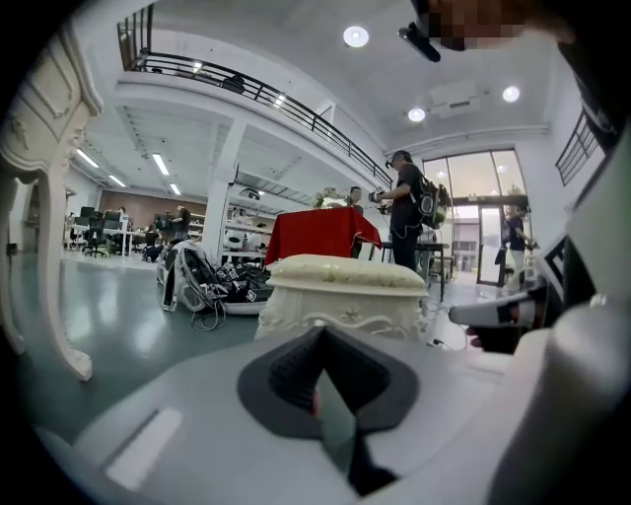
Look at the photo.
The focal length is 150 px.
Prompt: In this image, is the stool @ column 339, row 295 over 40 cm away from the camera? (Y/N)
Response: N

Prompt: Compared with the point at column 381, row 161, is the point at column 340, row 275 closer to the camera? (Y/N)
Response: Y

Prompt: Which is more close to camera, the point at column 448, row 325 or the point at column 224, row 223? Tell me briefly.
Response: The point at column 448, row 325.

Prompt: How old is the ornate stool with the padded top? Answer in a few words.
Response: Can't tell from the photo

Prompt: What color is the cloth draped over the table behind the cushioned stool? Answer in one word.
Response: Red

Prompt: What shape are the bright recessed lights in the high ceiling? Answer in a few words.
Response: Round

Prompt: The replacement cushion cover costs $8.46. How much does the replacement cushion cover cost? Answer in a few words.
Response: $8.46

